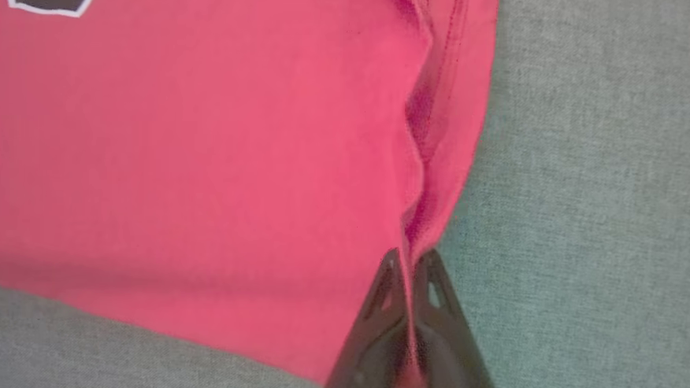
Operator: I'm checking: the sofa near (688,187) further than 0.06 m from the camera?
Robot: yes
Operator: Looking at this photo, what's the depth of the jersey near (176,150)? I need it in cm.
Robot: The depth is 16.6 cm.
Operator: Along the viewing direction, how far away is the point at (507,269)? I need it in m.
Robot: Close to 0.143 m.
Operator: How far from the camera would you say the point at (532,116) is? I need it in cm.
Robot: Maybe 14.6 cm.
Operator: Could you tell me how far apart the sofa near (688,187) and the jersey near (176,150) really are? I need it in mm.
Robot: Around 204 mm, point to point.
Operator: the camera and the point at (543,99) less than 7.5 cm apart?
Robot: no
